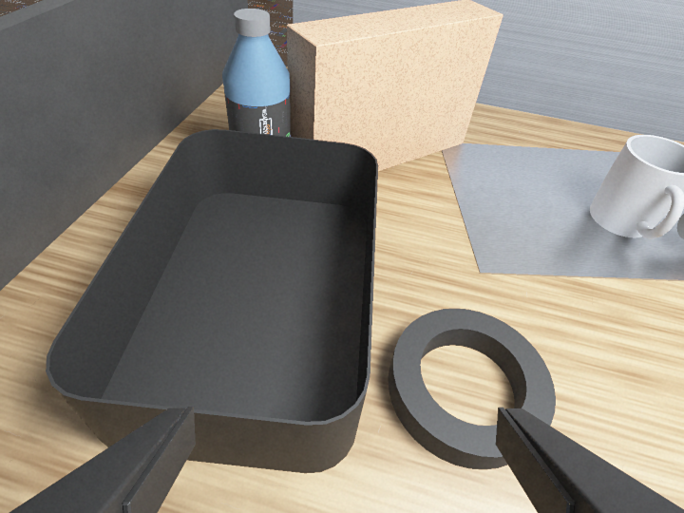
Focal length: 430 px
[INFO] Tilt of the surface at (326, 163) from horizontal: 90 degrees
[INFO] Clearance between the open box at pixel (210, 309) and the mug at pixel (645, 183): 25.1 cm
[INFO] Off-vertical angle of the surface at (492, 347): 0 degrees
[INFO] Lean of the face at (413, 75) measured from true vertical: 0 degrees
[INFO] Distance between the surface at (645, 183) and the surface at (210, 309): 42.2 cm
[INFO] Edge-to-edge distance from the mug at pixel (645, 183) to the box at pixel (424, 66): 16.8 cm
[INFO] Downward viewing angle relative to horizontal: 46 degrees
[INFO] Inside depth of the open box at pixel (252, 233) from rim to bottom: 7.5 cm
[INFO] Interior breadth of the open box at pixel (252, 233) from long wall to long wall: 17.8 cm
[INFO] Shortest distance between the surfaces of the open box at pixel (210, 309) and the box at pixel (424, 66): 1.2 cm
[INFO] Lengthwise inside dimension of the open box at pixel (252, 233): 26.9 cm
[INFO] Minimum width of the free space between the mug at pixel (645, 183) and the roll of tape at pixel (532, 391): 20.0 cm
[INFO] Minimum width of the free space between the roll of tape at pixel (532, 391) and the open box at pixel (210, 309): 2.2 cm
